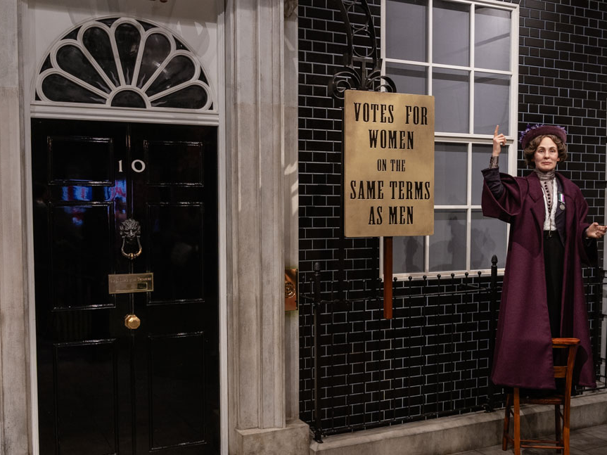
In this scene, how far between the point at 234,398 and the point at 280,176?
1578mm

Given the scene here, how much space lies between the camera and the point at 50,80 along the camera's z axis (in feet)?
12.8

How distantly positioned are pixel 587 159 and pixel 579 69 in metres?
0.85

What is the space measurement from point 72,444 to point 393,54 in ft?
12.1

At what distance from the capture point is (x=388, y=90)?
4.48 metres

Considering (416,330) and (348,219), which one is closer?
(348,219)

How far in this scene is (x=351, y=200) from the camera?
13.3 ft

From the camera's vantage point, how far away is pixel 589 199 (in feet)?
19.7

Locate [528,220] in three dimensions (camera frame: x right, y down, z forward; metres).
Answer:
(1.63, -0.05, 4.50)

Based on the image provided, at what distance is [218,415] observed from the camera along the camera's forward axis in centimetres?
443

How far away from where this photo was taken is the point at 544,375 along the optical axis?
4.29 meters

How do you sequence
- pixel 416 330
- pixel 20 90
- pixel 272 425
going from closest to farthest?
pixel 20 90 < pixel 272 425 < pixel 416 330

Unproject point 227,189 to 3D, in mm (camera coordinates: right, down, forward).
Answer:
(-528, -264, 4313)

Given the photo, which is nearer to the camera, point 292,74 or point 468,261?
point 292,74

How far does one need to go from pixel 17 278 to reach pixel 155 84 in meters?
1.53

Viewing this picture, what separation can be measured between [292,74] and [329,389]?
94.3 inches

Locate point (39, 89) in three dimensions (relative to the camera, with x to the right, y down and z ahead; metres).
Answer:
(-1.64, -0.86, 3.87)

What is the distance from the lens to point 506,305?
14.7ft

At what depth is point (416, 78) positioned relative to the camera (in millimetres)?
5113

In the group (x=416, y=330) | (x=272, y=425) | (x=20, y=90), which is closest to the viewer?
(x=20, y=90)

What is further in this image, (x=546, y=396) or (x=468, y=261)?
(x=468, y=261)

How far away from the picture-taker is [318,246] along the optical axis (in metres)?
4.69

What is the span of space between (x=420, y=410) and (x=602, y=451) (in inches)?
55.6
